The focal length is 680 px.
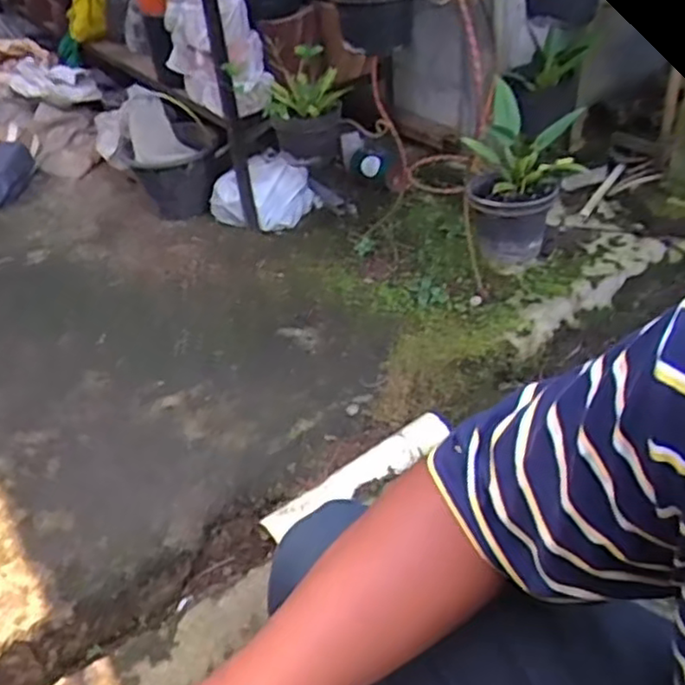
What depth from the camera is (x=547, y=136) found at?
1.230 meters

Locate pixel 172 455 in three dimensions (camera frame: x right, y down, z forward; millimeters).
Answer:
(-297, 197, 1194)

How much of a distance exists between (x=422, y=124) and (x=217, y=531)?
134.9cm

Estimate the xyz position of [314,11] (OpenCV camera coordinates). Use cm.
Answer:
(-6.9, -81.1, 167.4)

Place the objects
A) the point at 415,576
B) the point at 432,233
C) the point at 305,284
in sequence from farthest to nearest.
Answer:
the point at 432,233, the point at 305,284, the point at 415,576

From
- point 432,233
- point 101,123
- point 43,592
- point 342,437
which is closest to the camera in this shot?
point 43,592

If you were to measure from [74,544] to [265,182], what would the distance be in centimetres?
105.2

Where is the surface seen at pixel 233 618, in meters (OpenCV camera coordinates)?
(-0.154, 0.389, 0.962)

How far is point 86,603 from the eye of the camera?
103.4 cm

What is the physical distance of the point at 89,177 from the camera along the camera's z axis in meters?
2.285

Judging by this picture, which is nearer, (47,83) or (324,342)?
(324,342)

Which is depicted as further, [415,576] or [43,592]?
[43,592]

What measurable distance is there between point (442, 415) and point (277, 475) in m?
0.342

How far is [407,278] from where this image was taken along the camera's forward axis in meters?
1.665

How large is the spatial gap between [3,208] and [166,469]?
126.7 centimetres

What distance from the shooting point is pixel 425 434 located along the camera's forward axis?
4.173ft

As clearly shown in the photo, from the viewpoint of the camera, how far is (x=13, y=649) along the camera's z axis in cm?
98.5

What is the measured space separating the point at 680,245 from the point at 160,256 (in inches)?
52.60

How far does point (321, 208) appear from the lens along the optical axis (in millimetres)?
1932

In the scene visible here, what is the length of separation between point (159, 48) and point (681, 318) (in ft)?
7.018

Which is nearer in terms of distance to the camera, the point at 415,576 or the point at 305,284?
the point at 415,576

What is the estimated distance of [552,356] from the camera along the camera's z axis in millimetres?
1518

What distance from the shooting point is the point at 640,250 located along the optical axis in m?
1.763
